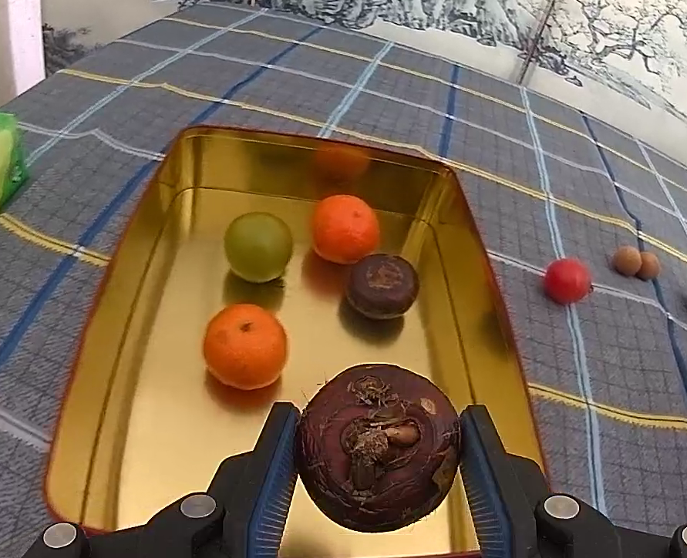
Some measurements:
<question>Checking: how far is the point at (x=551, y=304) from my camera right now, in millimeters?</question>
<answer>302</answer>
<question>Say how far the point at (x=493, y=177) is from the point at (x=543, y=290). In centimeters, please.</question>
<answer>13.9</answer>
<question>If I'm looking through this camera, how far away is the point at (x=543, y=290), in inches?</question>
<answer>12.2</answer>
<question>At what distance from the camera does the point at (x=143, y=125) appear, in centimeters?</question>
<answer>35.7</answer>
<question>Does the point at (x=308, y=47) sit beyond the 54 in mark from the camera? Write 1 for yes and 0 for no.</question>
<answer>0</answer>
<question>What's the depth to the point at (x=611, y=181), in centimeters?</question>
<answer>47.8</answer>
